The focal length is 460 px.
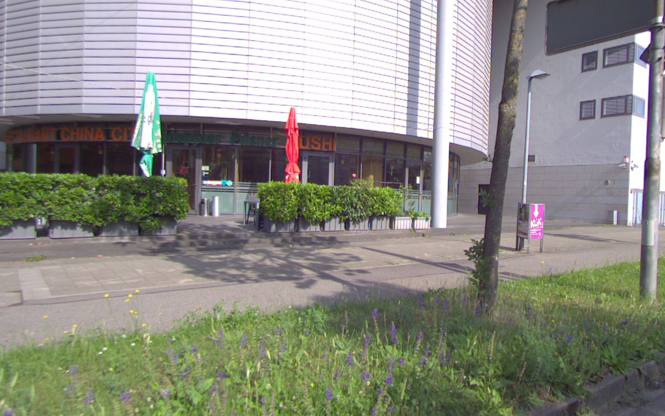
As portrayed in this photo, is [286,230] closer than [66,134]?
Yes

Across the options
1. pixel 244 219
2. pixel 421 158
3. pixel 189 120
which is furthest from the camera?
pixel 421 158

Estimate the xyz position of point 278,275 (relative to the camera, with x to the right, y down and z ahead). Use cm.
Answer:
(-88, 106, 771)

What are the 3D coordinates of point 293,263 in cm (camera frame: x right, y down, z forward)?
(-73, 99, 882)

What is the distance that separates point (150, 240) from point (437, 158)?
10.2 meters

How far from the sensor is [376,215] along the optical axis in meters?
14.8

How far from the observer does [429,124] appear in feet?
62.2

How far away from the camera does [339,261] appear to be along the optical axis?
362 inches

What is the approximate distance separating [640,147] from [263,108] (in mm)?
22700

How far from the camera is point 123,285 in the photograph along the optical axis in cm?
667

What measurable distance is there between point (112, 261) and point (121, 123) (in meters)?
11.1

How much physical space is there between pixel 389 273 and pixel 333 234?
552 cm

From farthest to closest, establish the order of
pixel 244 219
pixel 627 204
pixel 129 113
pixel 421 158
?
pixel 627 204 → pixel 421 158 → pixel 129 113 → pixel 244 219

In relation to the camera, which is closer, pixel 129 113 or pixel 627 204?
pixel 129 113

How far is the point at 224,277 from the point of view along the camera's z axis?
7.36m

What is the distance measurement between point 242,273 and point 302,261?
5.01 feet

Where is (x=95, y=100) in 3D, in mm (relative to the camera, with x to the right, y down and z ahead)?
(-7968, -3503, 16309)

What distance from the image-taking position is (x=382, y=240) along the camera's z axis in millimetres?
13372

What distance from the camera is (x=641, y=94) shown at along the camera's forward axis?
2576 cm

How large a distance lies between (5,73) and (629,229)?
26519 mm

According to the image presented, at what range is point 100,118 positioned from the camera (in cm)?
1760

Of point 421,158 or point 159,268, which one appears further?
point 421,158

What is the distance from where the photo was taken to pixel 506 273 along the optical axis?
27.9 feet
